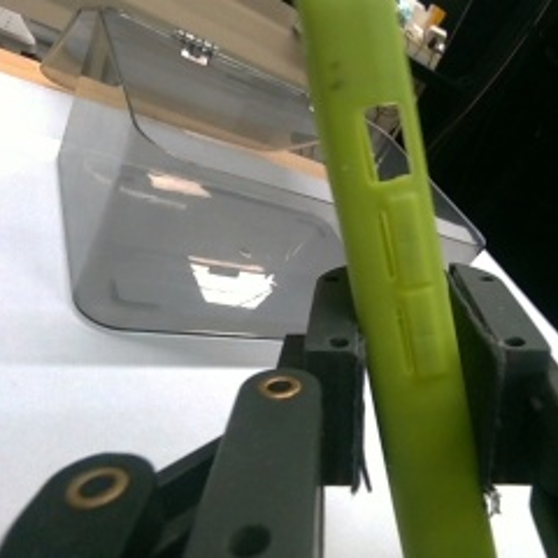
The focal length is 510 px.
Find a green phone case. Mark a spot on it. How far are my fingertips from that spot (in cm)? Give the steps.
Where the fingertips would meet: at (397, 312), depth ≈ 11.4 cm
Green phone case: at (352, 33), depth ≈ 7.8 cm
Ahead = object depth - fingertip depth = 7.8 - 11.4 = -3.6 cm
Right of the fingertips ≈ -1.0 cm
Down from the fingertips ≈ -4.6 cm
Straight-line distance = √(ahead² + right² + down²) = √((-3.6)² + (-1.0)² + (-4.6)²) = 5.9 cm
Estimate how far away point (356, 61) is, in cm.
7.9
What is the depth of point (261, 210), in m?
0.228
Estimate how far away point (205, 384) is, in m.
0.248
